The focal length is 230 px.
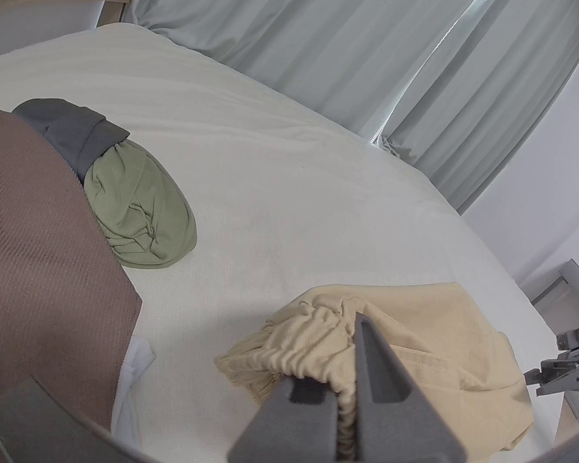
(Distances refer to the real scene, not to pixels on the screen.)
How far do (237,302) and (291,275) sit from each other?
2.98 inches

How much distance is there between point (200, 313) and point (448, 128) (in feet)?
5.66

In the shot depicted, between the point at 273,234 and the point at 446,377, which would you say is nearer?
the point at 446,377

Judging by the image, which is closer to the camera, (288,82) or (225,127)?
(225,127)

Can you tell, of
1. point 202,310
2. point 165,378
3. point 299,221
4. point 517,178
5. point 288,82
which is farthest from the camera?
point 517,178

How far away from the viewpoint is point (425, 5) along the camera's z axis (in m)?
0.63

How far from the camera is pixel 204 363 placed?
0.547ft

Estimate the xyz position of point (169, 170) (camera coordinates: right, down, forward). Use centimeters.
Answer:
(-16.1, -7.5, 28.5)

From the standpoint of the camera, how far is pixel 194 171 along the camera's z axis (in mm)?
308

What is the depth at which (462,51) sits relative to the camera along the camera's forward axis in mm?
777

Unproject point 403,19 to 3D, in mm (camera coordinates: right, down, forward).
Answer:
(500, -1015, 701)

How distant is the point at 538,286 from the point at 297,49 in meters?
2.66

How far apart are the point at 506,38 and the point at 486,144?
0.83 m

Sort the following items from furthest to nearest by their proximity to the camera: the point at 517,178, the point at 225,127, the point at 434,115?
1. the point at 517,178
2. the point at 434,115
3. the point at 225,127

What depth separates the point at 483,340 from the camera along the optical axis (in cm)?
18.1

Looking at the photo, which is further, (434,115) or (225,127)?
(434,115)

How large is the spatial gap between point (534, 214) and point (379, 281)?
2.13 metres

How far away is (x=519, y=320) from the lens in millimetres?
459

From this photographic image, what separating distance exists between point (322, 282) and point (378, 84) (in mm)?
1159

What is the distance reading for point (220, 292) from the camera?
0.22 m

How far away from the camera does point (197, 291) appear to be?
20.6 centimetres

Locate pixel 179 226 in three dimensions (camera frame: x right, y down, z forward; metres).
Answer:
(-0.103, -0.003, 0.210)

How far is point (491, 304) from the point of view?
0.44 meters
